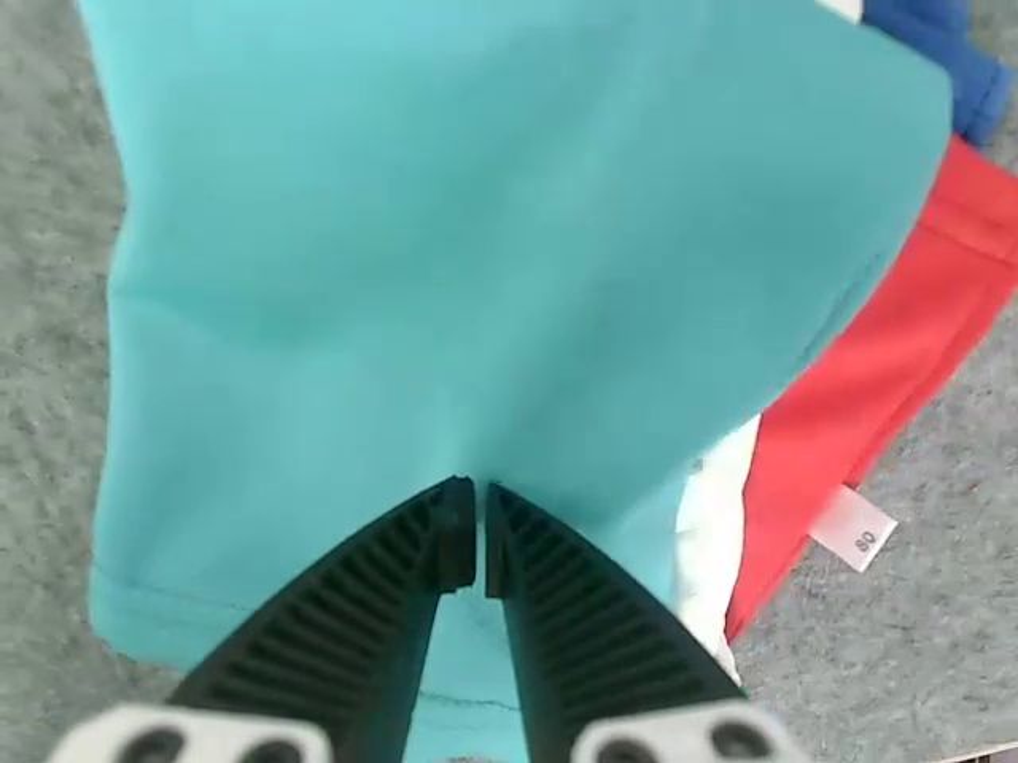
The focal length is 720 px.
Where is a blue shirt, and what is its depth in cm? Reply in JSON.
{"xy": [939, 48], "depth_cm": 17.1}
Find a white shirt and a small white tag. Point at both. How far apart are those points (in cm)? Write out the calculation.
White shirt: at (707, 525), depth ≈ 16.9 cm
Small white tag: at (861, 530), depth ≈ 18.4 cm
Offset across the image ≈ 4.4 cm
Depth offset = 18.4 - 16.9 = 1.5 cm
Distance = sqrt(offset across the image^2 + depth offset^2) = sqrt(4.4^2 + 1.5^2) = 4.6 cm
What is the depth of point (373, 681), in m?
0.09
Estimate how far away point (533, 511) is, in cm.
12.3
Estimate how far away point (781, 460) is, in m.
0.18
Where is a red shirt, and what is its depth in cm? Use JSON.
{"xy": [869, 367], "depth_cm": 17.5}
